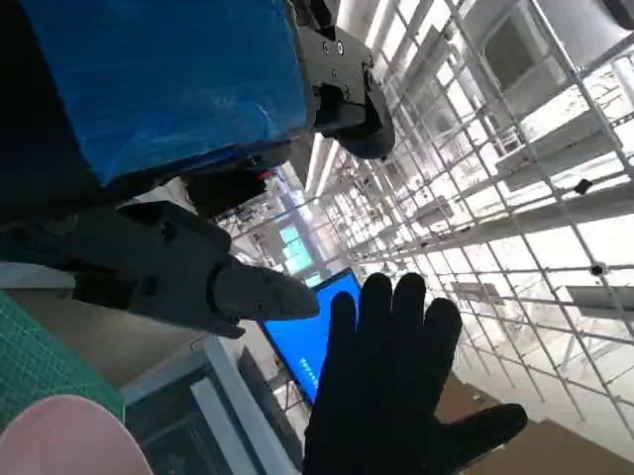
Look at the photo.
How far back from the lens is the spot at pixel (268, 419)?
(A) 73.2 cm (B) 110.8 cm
B
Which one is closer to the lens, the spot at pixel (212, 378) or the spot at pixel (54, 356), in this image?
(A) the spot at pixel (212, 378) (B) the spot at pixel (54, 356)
B
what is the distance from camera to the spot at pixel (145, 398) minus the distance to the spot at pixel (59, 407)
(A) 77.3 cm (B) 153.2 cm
A
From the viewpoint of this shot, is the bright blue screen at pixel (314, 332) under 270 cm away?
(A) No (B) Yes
B
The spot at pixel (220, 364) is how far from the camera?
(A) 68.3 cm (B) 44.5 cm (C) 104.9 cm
C
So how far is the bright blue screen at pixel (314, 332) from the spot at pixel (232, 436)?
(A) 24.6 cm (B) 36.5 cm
B
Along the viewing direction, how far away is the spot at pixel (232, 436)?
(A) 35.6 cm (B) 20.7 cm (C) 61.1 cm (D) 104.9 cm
D
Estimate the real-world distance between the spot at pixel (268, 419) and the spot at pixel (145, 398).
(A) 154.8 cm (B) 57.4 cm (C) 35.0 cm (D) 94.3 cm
C
